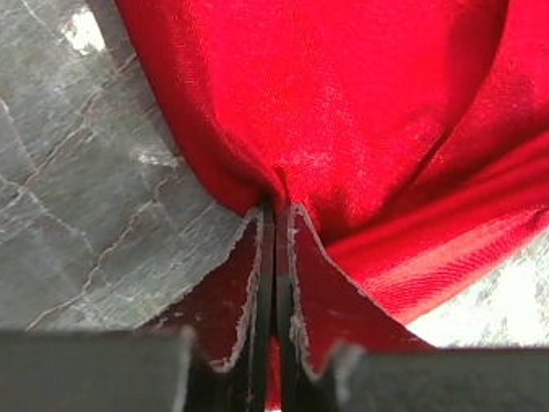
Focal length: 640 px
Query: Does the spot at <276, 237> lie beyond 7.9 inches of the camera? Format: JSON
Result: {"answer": false}
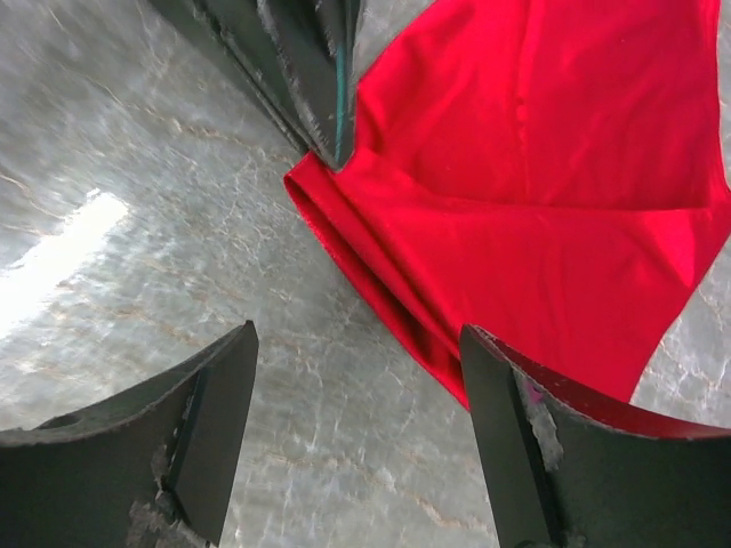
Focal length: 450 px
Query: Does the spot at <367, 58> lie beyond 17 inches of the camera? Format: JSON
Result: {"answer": false}
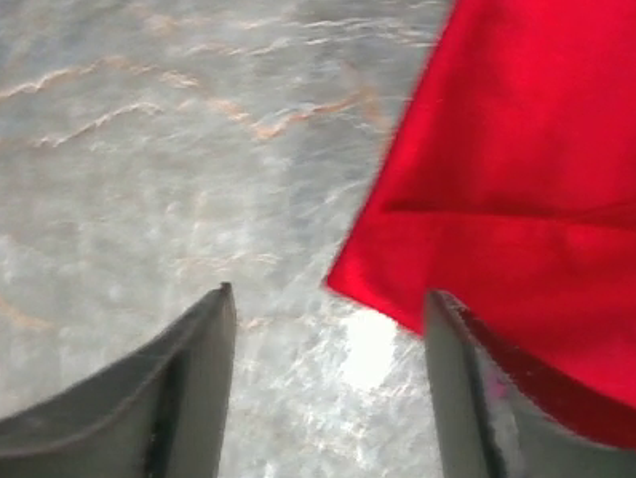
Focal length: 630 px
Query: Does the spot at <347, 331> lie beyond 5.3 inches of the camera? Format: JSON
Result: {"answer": true}
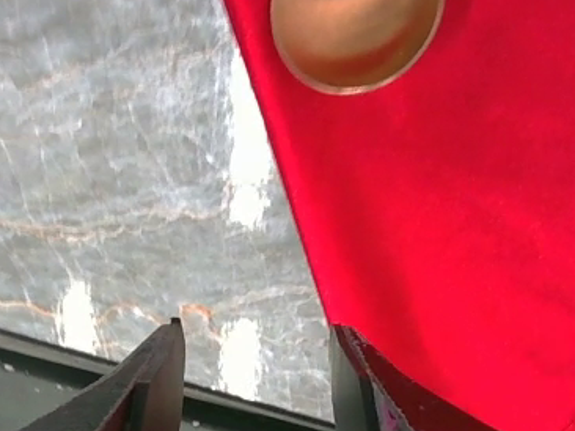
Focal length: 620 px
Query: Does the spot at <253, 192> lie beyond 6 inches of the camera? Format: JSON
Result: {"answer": true}
